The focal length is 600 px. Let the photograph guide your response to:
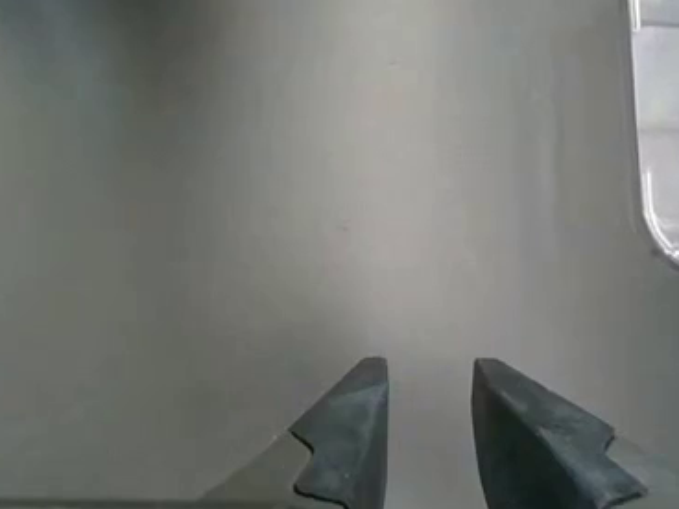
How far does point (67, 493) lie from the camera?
22.0cm

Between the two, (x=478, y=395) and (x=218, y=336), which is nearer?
(x=478, y=395)

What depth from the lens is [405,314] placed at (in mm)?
234

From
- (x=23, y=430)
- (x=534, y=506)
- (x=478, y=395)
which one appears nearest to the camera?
(x=534, y=506)

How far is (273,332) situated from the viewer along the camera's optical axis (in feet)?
0.761

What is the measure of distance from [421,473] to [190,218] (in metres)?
0.132

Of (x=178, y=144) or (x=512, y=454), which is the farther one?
(x=178, y=144)

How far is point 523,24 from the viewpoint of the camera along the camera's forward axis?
25.7cm

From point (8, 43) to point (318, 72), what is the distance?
0.404ft

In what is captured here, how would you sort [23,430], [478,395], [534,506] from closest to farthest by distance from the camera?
1. [534,506]
2. [478,395]
3. [23,430]

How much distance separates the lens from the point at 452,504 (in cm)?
22.3

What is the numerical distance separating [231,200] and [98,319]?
67mm

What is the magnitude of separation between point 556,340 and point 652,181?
0.080 m

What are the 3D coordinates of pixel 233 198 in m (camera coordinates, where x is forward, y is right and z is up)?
(0.240, -0.041, 0.022)

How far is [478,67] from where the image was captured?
253 millimetres

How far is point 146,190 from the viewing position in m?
0.239

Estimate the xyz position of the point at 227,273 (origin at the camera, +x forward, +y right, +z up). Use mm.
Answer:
(235, -43, -8)

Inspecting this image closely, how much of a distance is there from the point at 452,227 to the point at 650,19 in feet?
0.435

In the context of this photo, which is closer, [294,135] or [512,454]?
[512,454]

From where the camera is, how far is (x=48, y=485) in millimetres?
220

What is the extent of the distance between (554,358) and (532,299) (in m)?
0.025

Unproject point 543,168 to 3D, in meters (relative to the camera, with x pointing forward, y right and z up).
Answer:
(0.246, 0.085, 0.036)

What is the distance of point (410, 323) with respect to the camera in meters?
0.234
